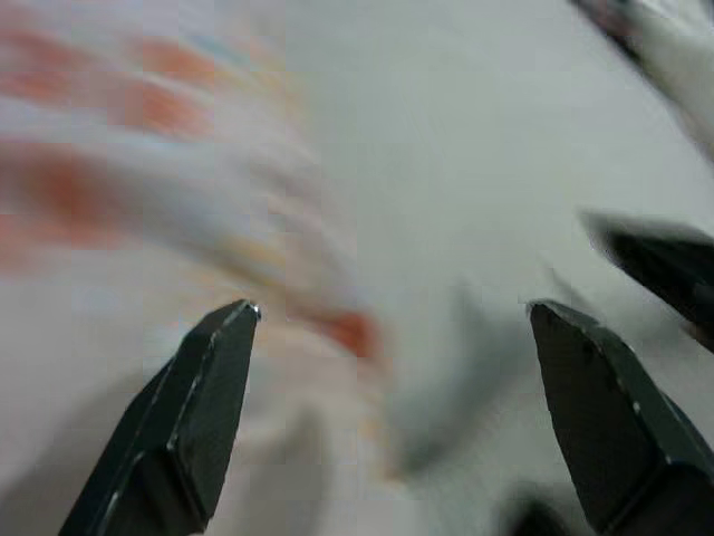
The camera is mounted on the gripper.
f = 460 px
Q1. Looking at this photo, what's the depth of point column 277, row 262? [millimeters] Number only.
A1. 202

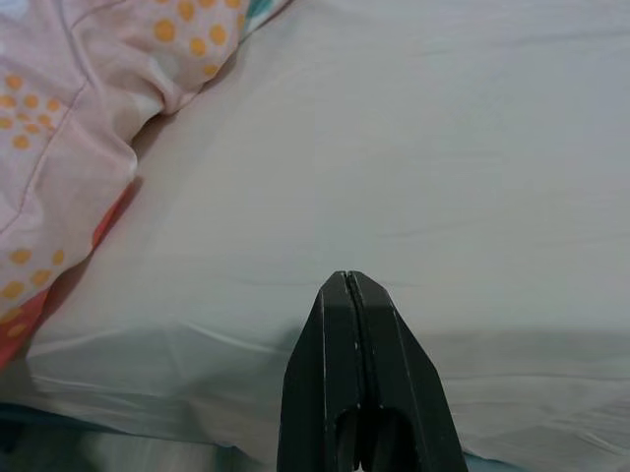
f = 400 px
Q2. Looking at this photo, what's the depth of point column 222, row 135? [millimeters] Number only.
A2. 287

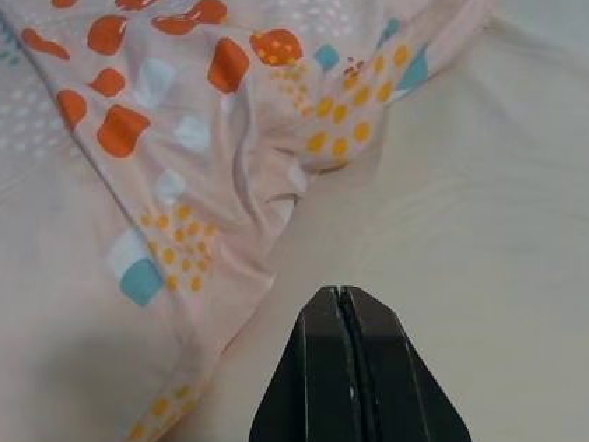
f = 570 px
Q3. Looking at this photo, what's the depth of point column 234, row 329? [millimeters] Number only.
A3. 336

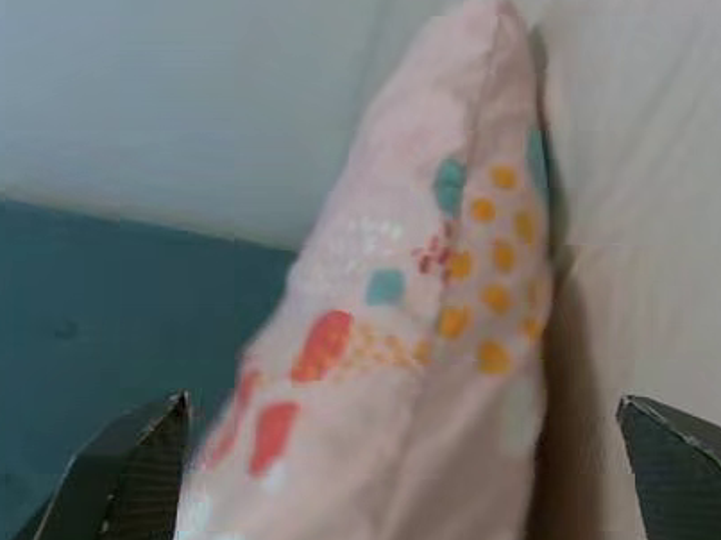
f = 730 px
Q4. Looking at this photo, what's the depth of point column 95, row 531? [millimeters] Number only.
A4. 73

